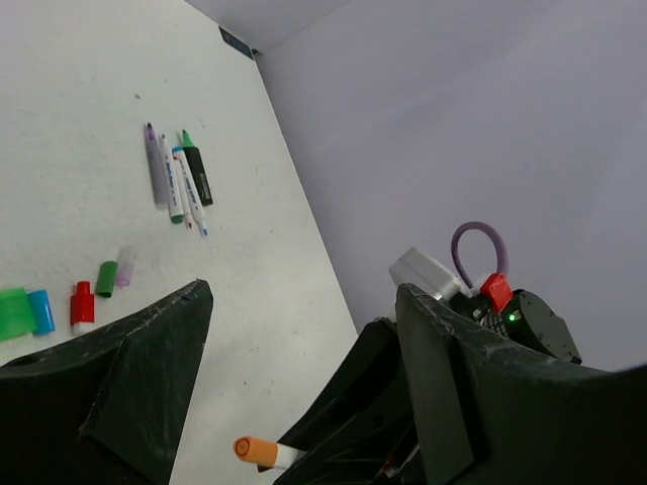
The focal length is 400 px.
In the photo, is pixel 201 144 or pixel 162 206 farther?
pixel 201 144

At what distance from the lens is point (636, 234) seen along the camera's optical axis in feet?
2.17

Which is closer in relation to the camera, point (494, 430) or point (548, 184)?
point (494, 430)

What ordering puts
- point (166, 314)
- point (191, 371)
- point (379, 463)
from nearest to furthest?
point (166, 314)
point (191, 371)
point (379, 463)

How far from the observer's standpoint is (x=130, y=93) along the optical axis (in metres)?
0.45

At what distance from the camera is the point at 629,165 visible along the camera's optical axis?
65.4cm

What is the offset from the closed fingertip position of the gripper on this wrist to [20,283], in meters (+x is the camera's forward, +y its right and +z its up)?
(0.128, -0.203, -0.010)

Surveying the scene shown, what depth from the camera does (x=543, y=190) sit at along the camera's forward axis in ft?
2.32

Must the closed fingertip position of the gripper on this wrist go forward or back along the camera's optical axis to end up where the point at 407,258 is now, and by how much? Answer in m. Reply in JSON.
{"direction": "forward", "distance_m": 0.104}

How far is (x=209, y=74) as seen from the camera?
0.62 m

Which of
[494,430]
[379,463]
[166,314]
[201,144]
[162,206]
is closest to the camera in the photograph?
[494,430]

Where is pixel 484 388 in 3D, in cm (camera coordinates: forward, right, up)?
(7.0, 3.0, -2.5)

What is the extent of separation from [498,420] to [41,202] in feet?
1.17

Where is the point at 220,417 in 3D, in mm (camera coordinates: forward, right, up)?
(402, -97, -175)

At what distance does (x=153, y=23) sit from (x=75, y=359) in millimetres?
586

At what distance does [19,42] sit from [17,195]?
15.0 centimetres

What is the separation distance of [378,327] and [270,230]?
0.38m

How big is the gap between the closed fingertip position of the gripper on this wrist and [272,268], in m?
0.45

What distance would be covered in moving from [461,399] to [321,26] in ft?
2.92

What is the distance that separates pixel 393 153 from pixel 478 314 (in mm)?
614

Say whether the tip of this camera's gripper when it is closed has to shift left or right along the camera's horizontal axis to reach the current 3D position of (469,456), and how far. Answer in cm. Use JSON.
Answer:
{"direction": "right", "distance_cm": 3.6}

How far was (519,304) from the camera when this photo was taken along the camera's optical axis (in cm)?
28.2

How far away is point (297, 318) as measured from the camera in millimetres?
610

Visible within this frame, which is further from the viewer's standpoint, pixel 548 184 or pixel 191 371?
pixel 548 184

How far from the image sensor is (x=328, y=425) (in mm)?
267

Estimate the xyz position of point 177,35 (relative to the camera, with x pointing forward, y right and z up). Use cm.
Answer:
(57.6, -20.3, 30.8)

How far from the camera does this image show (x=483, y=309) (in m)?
0.23
